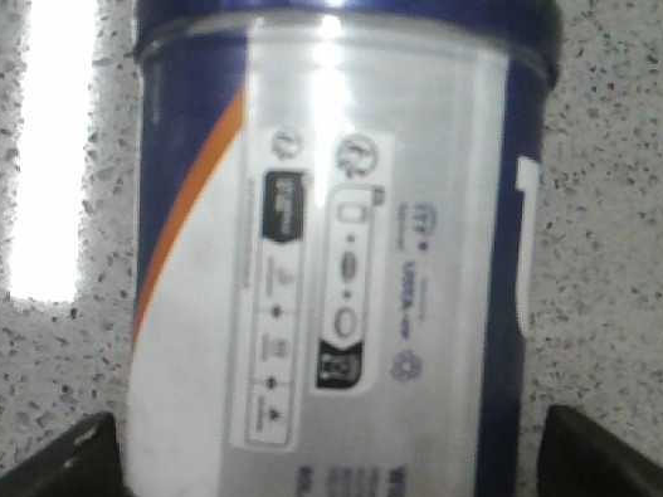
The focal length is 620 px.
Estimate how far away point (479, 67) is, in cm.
8.0
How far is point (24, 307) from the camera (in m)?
0.145
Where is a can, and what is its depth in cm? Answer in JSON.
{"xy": [341, 150], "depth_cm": 7.6}
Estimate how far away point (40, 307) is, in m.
0.146
